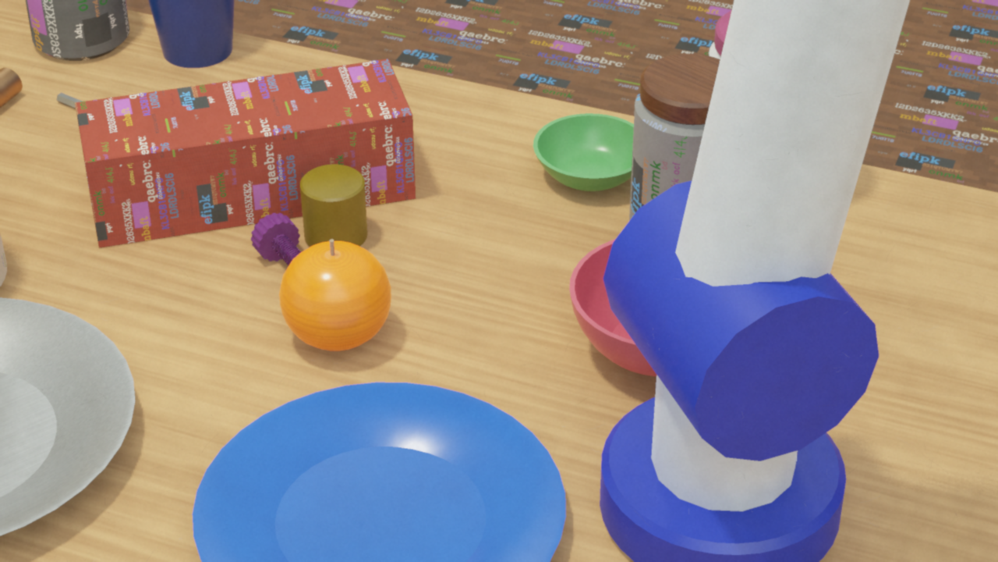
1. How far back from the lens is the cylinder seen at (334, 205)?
117.3 centimetres
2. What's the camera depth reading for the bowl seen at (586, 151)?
128.1 centimetres
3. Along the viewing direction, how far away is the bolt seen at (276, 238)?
117.9 centimetres
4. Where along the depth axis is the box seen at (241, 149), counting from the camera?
118.6 centimetres
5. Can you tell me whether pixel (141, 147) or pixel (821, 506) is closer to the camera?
pixel (821, 506)
